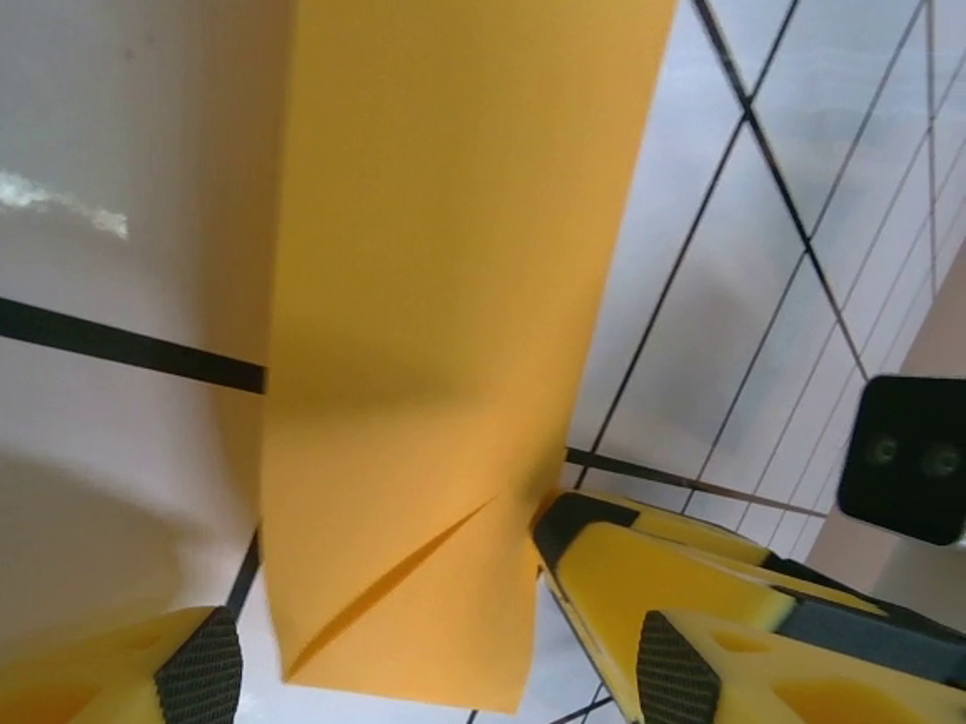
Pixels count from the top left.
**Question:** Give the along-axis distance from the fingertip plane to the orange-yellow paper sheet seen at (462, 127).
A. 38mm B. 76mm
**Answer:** A. 38mm

